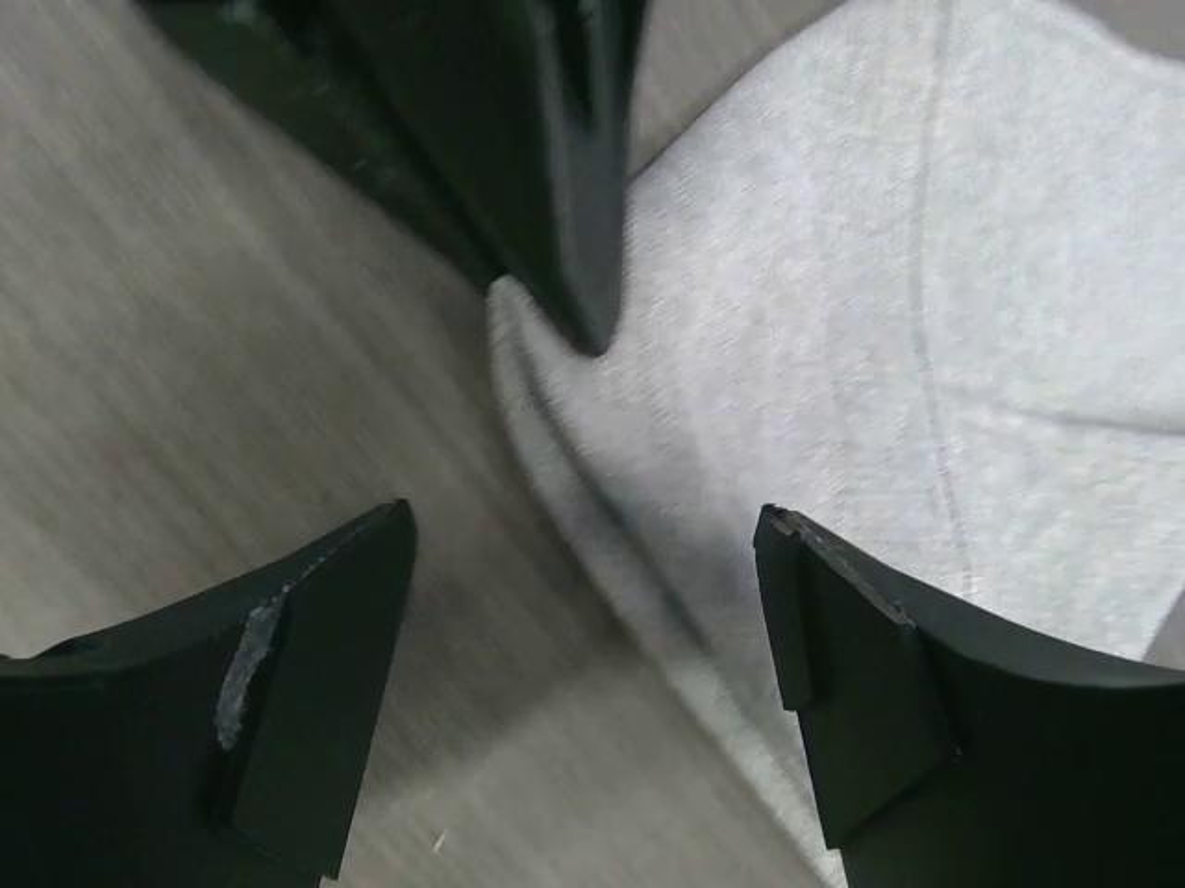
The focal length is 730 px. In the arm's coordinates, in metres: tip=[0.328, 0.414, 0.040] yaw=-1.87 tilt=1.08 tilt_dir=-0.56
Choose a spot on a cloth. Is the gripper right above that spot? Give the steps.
Cloth: pixel (902, 324)
Going straight down, the gripper lands at: (546, 532)
Offset right in the image ≈ 0.113 m
Offset up in the image ≈ 0.064 m
Image right, in the arm's axes = (cos(yaw), sin(yaw)) = (cos(-1.87), sin(-1.87)) = (-0.295, -0.956)
Image up, in the arm's axes = (-sin(yaw), cos(yaw)) = (0.956, -0.295)
Move = offset right × image right + offset up × image up = 0.113 × (-0.295, -0.956) + 0.064 × (0.956, -0.295) = (0.028, -0.127) m
Target = tip + move = (0.328, 0.414) + (0.028, -0.127) = (0.356, 0.287) m
Length of the move = √(0.028² + (-0.127)²) = 0.130 m
Lined up (within 0.02 m)? 0.130 ≥ 0.02, so no
